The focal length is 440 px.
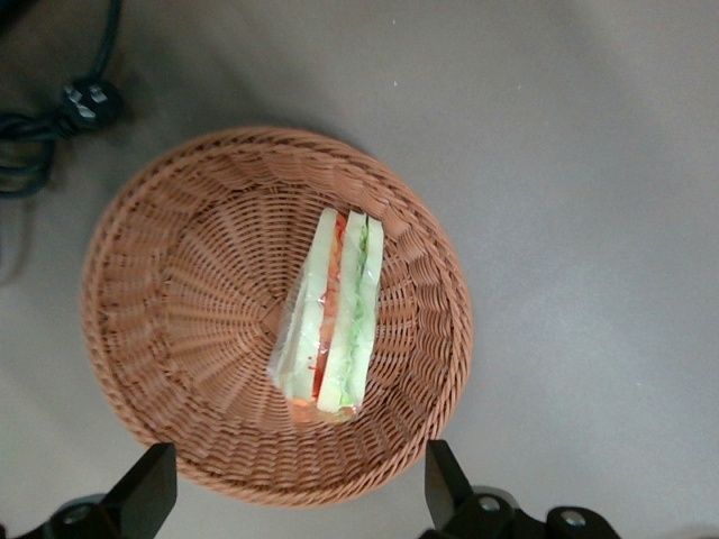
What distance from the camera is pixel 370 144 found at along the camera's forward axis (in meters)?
0.336

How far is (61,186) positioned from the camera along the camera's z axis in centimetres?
36.3

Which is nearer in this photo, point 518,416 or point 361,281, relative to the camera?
point 361,281

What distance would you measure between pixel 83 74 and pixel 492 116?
319 millimetres

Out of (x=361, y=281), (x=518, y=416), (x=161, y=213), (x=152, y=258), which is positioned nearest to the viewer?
(x=361, y=281)

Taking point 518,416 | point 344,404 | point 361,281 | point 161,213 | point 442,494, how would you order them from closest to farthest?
point 442,494
point 344,404
point 361,281
point 161,213
point 518,416

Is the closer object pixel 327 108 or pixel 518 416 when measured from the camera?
pixel 327 108

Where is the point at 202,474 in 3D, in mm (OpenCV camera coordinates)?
(-129, 161, 349)

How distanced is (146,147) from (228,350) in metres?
0.179

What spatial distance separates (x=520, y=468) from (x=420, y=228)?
0.812ft

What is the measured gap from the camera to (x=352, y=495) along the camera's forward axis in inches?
13.50

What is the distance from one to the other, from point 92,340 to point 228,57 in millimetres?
240

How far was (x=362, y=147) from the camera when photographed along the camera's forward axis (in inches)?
13.25

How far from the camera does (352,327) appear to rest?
269mm

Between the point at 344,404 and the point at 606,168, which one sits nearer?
the point at 344,404

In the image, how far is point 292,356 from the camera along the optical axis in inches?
10.35

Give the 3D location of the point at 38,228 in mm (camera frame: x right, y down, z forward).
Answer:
(-279, -40, 373)

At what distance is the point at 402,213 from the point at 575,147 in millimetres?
146

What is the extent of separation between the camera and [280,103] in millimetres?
334

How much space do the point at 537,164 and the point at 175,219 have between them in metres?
0.281

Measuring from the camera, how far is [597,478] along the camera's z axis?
383mm

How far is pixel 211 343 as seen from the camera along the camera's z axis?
36.7 centimetres

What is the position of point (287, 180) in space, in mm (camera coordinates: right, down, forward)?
(-58, -72, 333)
